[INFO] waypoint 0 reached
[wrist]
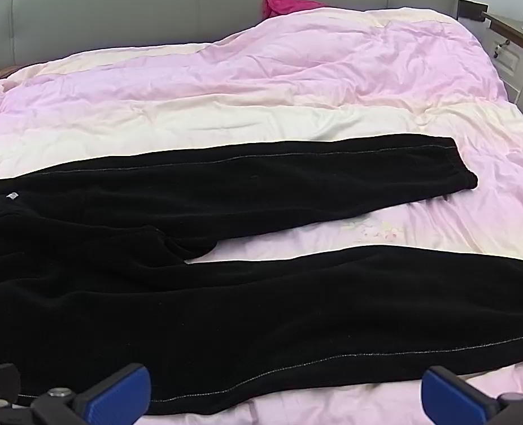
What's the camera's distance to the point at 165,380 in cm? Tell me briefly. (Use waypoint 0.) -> Somewhere near 45.7 cm.
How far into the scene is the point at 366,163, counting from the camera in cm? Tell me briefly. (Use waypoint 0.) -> 76.6 cm, roughly.
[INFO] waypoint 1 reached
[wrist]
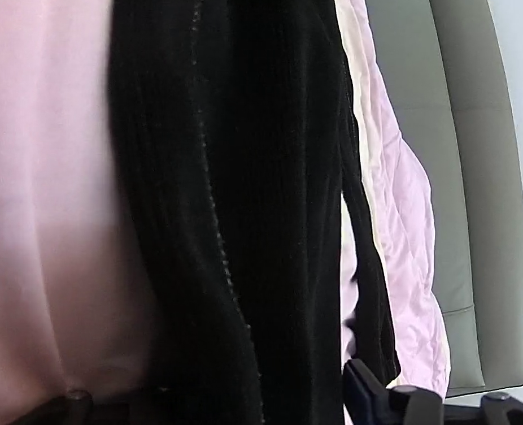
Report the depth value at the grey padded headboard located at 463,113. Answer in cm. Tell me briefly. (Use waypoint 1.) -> Somewhere near 129.8 cm.
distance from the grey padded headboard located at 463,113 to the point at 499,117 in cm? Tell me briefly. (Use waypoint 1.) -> About 14.3 cm.
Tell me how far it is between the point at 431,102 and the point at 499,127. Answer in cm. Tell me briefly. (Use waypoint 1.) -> 27.6 cm or so.
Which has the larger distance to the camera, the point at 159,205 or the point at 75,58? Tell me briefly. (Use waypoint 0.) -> Looks like the point at 75,58.
